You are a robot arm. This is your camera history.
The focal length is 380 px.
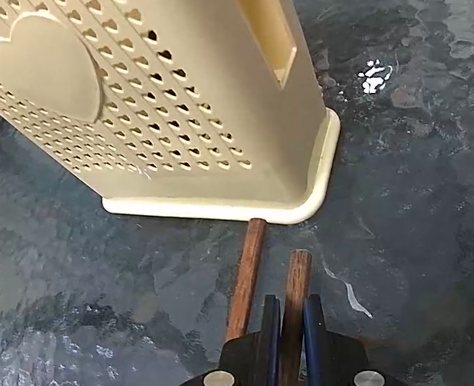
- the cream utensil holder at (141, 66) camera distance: 101 millimetres
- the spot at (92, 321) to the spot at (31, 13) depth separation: 90 millimetres
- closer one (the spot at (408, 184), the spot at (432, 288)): the spot at (432, 288)
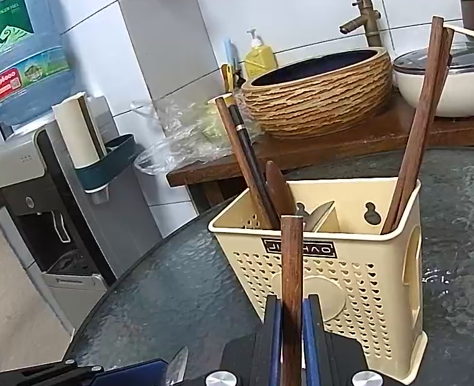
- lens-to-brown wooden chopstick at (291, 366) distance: 114 millimetres
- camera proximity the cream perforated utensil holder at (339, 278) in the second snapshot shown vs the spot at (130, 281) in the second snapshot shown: the cream perforated utensil holder at (339, 278) in the second snapshot shown
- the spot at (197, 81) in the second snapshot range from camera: 1180 millimetres
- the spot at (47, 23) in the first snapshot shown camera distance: 91 millimetres
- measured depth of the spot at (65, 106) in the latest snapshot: 824 millimetres
